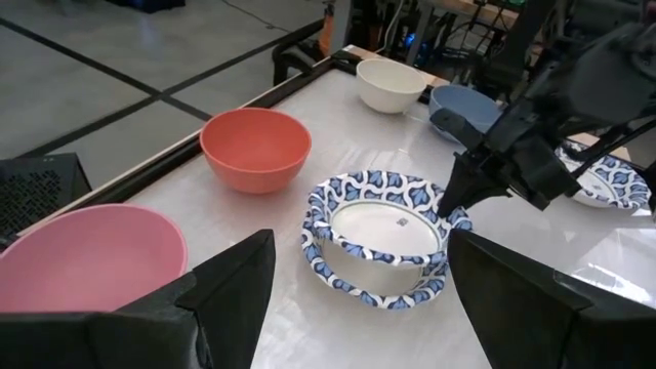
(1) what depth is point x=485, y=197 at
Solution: About 38.3 centimeters from the camera.
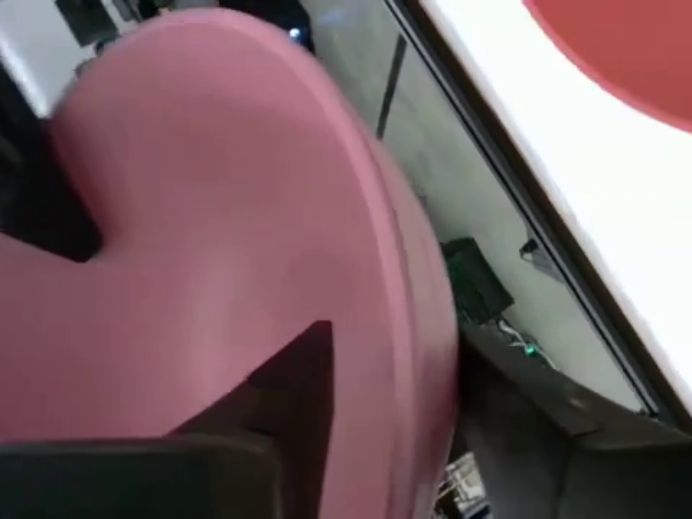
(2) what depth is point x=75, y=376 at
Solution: About 15.3 centimeters from the camera.
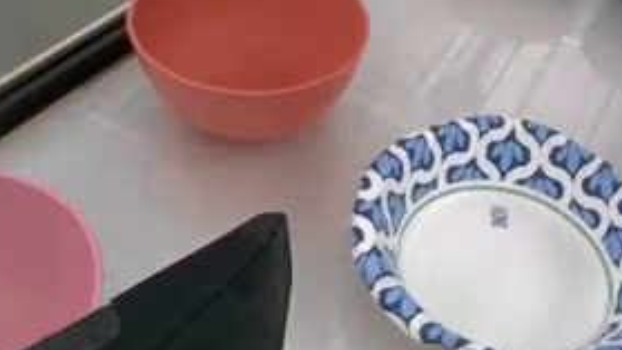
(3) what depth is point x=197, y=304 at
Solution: About 7.9 centimeters from the camera.
